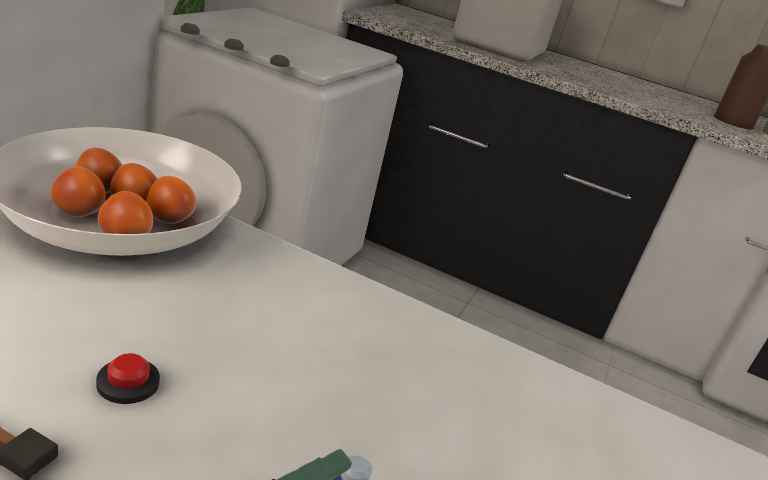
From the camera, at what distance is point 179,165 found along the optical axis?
1.396 meters

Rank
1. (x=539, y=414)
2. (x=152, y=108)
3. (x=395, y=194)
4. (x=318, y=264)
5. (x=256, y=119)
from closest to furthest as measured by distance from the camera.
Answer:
1. (x=539, y=414)
2. (x=318, y=264)
3. (x=256, y=119)
4. (x=152, y=108)
5. (x=395, y=194)

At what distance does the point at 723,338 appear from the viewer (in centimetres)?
250.5

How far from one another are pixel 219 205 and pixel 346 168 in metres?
1.106

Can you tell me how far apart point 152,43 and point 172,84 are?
0.144 meters

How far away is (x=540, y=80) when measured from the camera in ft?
7.813

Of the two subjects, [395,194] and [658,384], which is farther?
[395,194]

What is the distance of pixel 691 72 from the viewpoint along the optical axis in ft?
8.727

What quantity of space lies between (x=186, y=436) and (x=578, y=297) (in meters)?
2.133

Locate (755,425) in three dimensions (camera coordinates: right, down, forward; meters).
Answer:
(1.379, 0.688, 2.445)

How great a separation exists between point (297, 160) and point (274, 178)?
0.118 metres

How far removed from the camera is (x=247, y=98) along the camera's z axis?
2120mm

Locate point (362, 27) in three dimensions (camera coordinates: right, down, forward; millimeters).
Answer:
(-85, -838, 2597)

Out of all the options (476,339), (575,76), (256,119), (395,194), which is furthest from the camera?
(395,194)

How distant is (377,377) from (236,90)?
1.393 metres

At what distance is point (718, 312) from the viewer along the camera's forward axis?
247.9cm

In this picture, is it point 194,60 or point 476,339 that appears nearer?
point 476,339

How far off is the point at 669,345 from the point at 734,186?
68.2 centimetres

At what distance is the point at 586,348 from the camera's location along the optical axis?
2647 mm

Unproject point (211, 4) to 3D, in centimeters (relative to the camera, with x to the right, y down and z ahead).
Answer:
(-73.6, -100.5, 281.2)

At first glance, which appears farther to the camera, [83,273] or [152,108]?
[152,108]

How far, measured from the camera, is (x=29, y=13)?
5.720 feet

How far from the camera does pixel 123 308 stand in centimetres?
102.3
